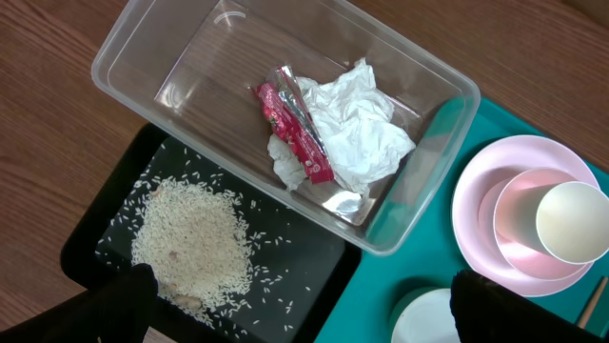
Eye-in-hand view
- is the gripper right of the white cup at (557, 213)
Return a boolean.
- false
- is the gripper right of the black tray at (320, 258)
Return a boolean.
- false
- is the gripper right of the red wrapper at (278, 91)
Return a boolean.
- true
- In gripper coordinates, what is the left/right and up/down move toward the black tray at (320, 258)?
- 17 mm right / 179 mm down
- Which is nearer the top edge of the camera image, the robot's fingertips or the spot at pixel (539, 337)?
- the robot's fingertips
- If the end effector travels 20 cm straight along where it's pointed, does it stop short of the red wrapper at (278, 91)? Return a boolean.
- true
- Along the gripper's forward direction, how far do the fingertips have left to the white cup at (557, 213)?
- approximately 169 mm
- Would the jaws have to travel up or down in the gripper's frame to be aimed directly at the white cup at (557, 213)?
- down
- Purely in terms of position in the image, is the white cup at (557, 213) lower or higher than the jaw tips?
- higher
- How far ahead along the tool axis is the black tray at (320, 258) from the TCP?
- approximately 212 mm
